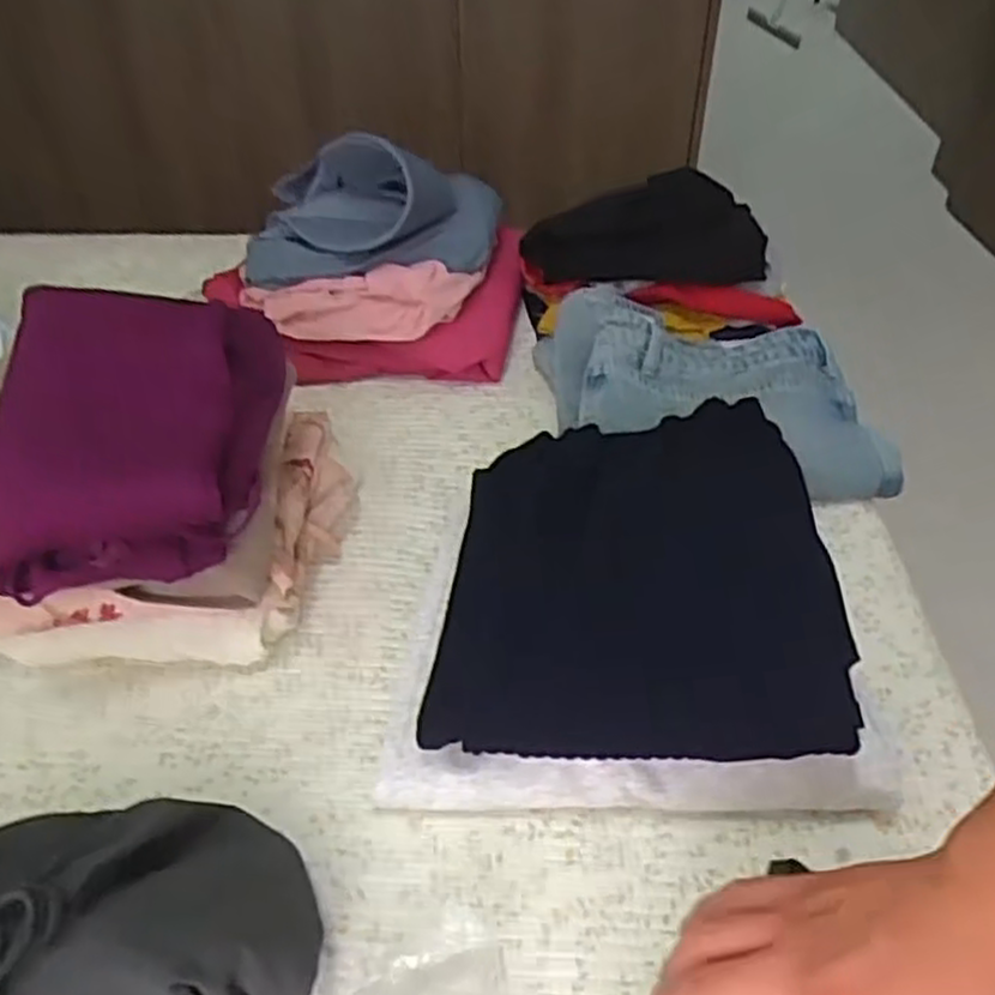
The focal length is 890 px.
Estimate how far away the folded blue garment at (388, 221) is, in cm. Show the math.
Endpoints: (249, 242), (500, 222)
Physical size: about 25.4 cm
Apparent size = sqrt((500 - 249)^2 + (242 - 222)^2) = 252 px
Depth = focal length * physical size / apparent size = 890 * 25.4 / 252 = 89.7 cm
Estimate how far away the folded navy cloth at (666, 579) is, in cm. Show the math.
Endpoints: (416, 718), (863, 718)
Physical size: about 30.9 cm
Apparent size = 863 - 416 = 447 px
Depth = focal length * physical size / apparent size = 890 * 30.9 / 447 = 61.5 cm
